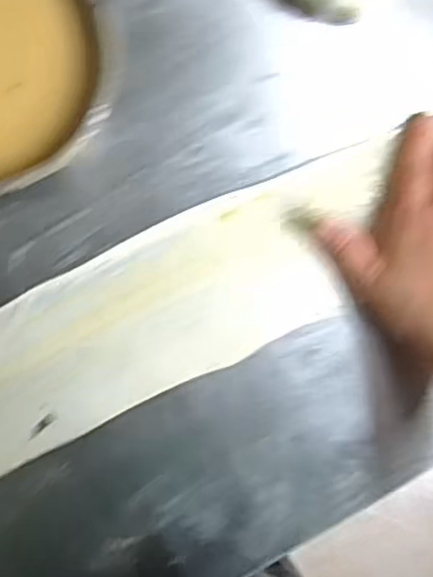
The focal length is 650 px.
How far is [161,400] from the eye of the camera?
0.451 metres

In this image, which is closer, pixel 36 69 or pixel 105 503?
pixel 36 69

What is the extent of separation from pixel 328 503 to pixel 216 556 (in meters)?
0.084

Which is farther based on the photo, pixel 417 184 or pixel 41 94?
pixel 417 184

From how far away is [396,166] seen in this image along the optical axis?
0.461 meters

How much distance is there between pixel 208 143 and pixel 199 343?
0.460ft

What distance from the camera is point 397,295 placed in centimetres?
43.1

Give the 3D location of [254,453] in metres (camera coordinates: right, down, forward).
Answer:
(0.024, 0.110, 0.462)

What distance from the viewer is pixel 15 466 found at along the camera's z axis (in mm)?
444

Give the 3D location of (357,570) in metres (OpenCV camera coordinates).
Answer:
(0.260, 0.527, 1.327)

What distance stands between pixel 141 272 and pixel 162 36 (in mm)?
169

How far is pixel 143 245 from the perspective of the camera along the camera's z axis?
17.67 inches

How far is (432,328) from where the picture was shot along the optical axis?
1.387 ft

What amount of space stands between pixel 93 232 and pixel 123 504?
0.606 feet

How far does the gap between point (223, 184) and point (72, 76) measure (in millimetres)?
128

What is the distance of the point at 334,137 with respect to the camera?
0.454 metres

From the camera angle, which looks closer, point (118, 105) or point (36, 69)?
point (36, 69)

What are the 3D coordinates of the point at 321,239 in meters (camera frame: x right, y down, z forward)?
(0.071, -0.035, 0.452)

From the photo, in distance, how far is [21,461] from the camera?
443 mm

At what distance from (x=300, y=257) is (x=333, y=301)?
0.121 feet

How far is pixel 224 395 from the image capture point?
45.7 cm
